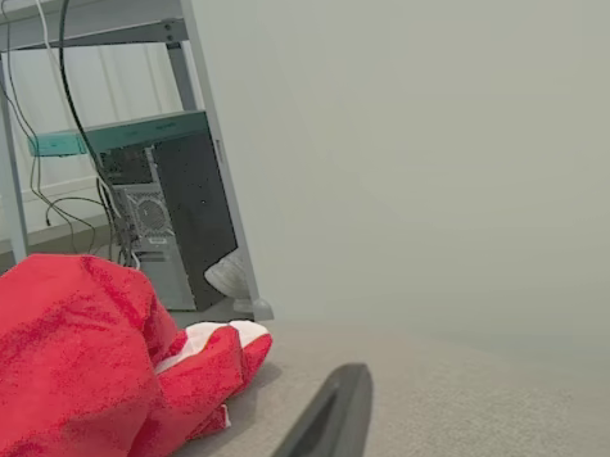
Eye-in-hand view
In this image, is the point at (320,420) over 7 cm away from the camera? yes
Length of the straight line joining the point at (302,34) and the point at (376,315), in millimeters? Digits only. 388
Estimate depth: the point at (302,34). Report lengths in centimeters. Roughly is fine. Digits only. 91
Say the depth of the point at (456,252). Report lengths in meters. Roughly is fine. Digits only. 0.80
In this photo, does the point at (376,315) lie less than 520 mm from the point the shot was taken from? no
